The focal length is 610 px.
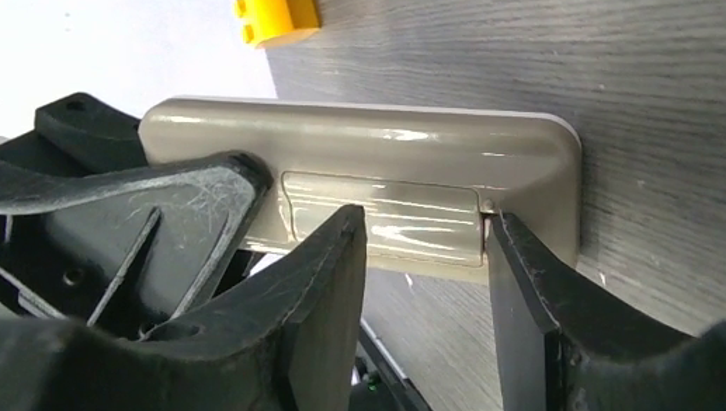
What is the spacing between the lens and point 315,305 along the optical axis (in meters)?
0.091

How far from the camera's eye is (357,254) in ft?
0.430

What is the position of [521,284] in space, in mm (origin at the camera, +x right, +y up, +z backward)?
(26, -13, -97)

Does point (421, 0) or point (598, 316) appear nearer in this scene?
point (598, 316)

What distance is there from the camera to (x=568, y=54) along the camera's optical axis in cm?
13.9

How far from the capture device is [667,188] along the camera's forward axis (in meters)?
0.121

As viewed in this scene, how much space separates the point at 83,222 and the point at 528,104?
14.0cm

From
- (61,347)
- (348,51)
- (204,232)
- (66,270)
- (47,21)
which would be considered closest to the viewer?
(61,347)

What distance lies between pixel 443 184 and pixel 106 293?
111mm

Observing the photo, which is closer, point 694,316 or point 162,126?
point 694,316

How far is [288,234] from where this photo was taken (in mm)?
179

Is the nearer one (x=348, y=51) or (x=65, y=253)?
(x=65, y=253)

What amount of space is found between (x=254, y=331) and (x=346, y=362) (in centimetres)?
4.2

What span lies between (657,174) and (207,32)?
1.956ft

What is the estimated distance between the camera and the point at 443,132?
14.7 centimetres

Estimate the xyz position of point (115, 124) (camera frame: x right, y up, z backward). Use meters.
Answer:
(-0.092, 0.031, -0.238)

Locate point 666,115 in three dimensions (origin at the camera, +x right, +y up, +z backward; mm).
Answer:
(61, 18, -114)

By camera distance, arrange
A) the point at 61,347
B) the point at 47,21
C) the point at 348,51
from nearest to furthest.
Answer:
the point at 61,347, the point at 348,51, the point at 47,21

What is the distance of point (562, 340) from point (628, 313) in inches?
0.70

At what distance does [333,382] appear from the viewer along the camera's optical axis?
105mm

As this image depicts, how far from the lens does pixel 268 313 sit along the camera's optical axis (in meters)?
0.088

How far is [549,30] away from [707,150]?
0.052 m

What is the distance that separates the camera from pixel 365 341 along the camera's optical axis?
0.508m
